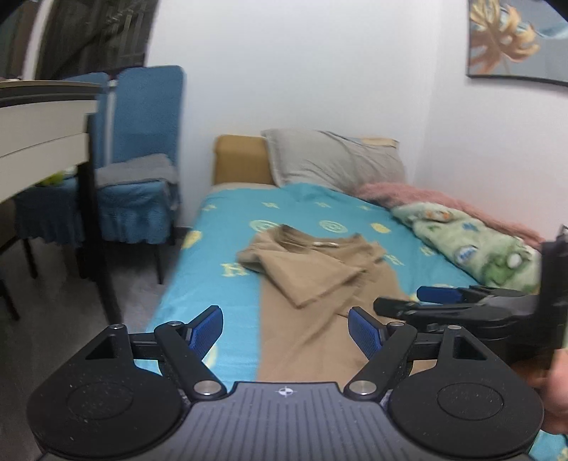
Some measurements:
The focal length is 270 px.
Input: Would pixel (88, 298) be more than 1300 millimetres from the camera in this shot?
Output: No.
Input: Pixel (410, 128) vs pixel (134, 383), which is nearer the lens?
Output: Pixel (134, 383).
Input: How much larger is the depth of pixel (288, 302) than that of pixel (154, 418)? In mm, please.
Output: 365 millimetres.
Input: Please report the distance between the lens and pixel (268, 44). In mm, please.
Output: 973 millimetres.
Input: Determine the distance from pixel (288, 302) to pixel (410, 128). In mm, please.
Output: 1329 millimetres.
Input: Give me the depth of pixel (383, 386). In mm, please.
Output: 59 millimetres.
